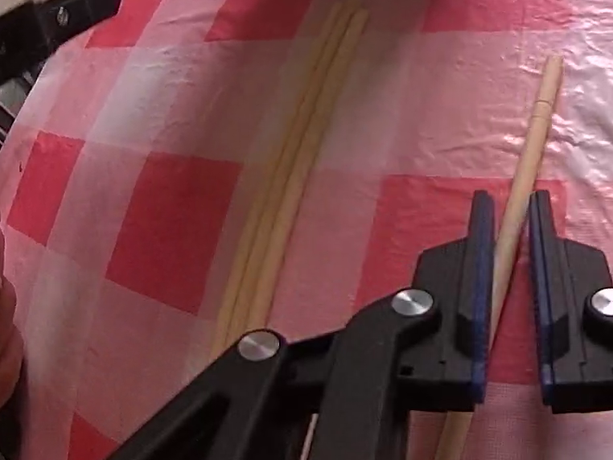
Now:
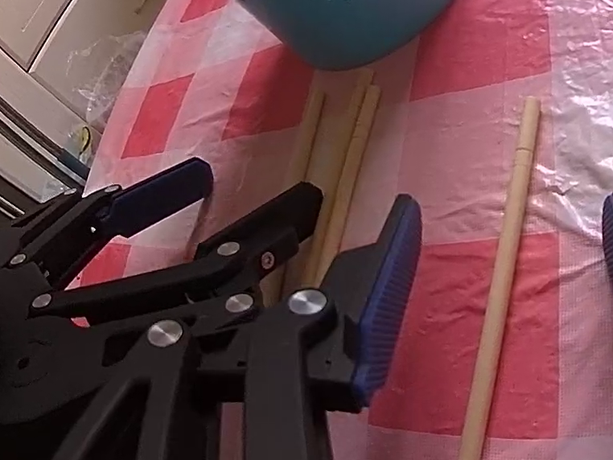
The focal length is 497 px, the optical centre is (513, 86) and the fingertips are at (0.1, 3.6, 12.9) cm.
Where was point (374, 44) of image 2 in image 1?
out of view
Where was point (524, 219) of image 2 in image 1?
[538, 166]
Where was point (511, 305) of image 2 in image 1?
[515, 247]
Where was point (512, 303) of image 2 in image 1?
[517, 246]
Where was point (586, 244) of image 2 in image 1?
[593, 196]
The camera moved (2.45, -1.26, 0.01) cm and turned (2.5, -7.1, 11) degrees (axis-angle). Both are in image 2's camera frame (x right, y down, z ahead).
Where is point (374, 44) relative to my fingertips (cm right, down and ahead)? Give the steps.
Same point in image 1: out of view, so can't triangulate
Estimated depth ≈ 19.6 cm
Right of the camera ≈ -5.7 cm
Down from the camera ≈ -1.7 cm
From the fingertips = (right, down, depth) − fingertips = (-5.7, -1.7, 19.6) − (0.1, 3.6, 12.9) = (-5.8, -5.3, 6.7) cm
Between the fingers? no
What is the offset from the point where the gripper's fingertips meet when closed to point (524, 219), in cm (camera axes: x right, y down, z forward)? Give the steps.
Same point in image 1: (538, 166)
Lens distortion: small
With the camera's turn undone = (538, 166) rotated by (-2.5, 7.1, -11) degrees = (618, 177)
Parallax in x = 618 − 524 = 94 px
Pixels from centre = 618 − 513 = 105 px
Depth = (focal length × move right − pixels from centre × move ahead) ÷ parallax = (497 × 2.45 − 105 × 0.01) ÷ 94 = (1217.65 − 1.05) ÷ 94 = 1216.6 ÷ 94 = 12.9 cm
Right of the camera = (x − centre x) × depth ÷ focal length = (524 − 513) × 12.9 ÷ 497 = 0.3 cm
Down from the camera = (y − centre y) × depth ÷ focal length = (219 − 86) × 12.9 ÷ 497 = 3.5 cm
From the fingertips = (right, down, depth) − fingertips = (0.3, 3.5, 12.9) − (0.1, 3.6, 12.9) = (0.2, -0.1, 0.0) cm
Between the fingers? yes
